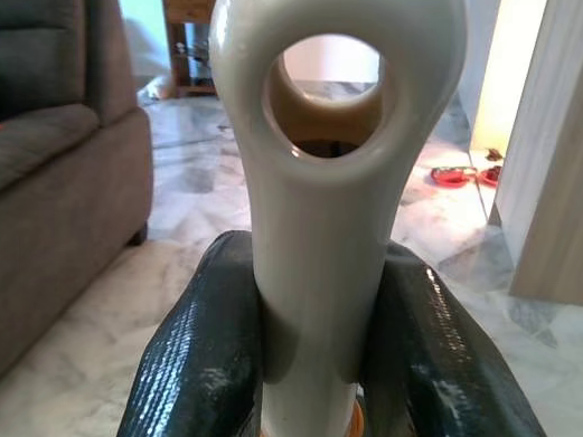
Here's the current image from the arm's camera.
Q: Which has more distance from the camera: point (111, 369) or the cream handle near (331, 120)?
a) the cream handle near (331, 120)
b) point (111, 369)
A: b
